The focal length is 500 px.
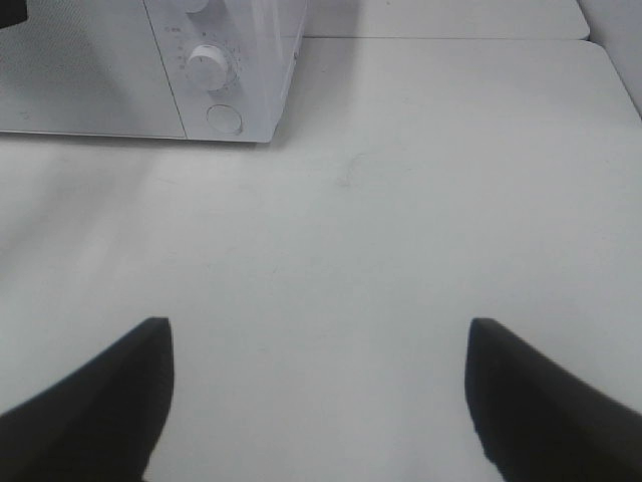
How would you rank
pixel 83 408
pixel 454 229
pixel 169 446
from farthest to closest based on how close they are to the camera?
1. pixel 454 229
2. pixel 169 446
3. pixel 83 408

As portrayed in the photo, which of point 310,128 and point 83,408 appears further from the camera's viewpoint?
point 310,128

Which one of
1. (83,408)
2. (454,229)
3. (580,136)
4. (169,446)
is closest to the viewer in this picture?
(83,408)

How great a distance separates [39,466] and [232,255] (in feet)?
1.286

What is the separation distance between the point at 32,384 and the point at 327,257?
247 millimetres

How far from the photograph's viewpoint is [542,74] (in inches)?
24.70

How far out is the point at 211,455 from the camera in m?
0.336

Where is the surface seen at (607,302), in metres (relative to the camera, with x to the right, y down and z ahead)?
(0.228, 0.065, 0.404)

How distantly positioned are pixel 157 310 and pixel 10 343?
0.376ft

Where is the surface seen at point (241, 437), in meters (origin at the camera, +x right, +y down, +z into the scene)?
(-0.054, 0.147, 0.343)

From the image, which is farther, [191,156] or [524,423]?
[191,156]

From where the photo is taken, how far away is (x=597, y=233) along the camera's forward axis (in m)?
0.452

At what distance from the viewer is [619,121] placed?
56.2 centimetres

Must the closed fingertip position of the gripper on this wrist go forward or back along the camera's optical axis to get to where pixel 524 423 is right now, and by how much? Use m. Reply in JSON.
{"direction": "back", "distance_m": 0.026}

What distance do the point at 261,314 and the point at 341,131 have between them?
0.250 m

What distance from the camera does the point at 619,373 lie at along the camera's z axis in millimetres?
363

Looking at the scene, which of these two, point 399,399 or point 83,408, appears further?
point 399,399

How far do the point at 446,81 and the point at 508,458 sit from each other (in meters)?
0.582

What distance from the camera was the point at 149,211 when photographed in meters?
0.494

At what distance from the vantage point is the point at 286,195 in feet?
1.643

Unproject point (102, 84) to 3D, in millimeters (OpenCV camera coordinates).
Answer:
(-216, -135, 499)

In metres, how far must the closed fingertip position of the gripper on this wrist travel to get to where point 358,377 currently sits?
0.264

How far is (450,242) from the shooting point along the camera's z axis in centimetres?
45.1

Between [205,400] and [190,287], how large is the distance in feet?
0.336

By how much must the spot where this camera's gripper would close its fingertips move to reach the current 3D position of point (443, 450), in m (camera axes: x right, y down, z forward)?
(0.080, 0.119, 0.212)

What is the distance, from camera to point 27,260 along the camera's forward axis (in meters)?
0.457

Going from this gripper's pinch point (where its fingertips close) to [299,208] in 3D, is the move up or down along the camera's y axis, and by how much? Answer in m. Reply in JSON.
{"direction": "up", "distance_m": 0.044}
